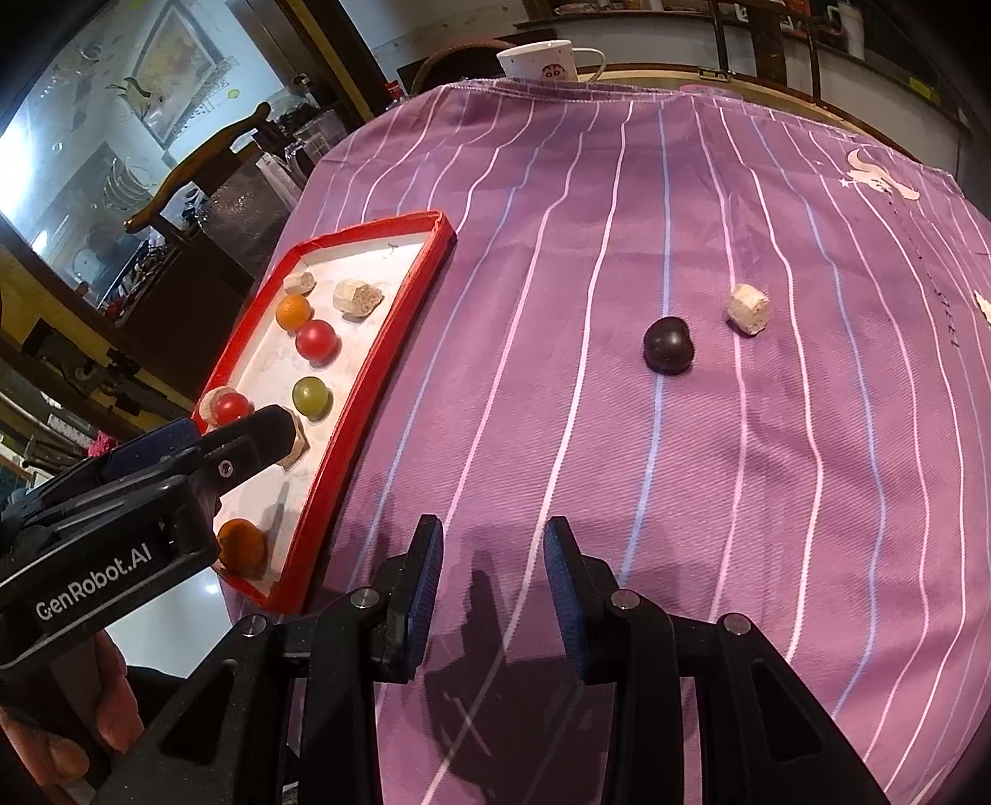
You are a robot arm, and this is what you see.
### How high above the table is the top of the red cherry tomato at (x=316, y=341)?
Its top is 2.7 centimetres up.

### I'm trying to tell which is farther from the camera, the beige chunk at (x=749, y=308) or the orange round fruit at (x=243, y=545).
I think the orange round fruit.

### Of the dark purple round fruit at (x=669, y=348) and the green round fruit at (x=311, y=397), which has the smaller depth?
The dark purple round fruit is the nearer one.

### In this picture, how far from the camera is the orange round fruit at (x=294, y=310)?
Somewhere near 28.4 centimetres.

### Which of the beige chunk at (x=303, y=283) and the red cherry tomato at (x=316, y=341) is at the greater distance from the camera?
The beige chunk is the farther one.

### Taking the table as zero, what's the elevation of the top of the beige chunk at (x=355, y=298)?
Its top is 2.7 centimetres up.

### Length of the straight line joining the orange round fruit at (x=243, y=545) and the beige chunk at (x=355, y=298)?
roughly 18.8 centimetres

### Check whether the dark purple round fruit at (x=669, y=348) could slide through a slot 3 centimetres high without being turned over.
Yes.

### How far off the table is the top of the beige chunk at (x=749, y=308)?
It reaches 1.8 centimetres.

